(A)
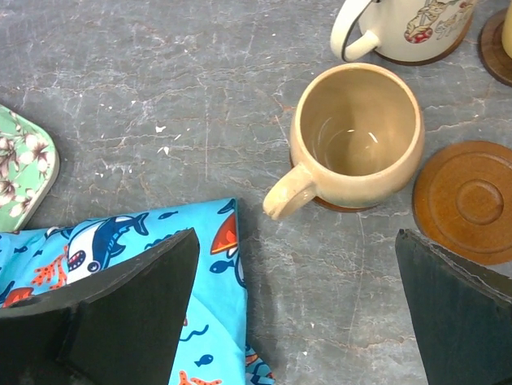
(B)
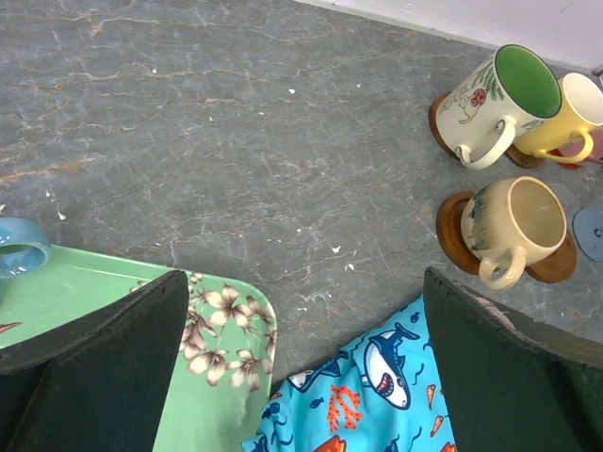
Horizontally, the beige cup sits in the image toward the right.
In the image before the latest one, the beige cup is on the right.
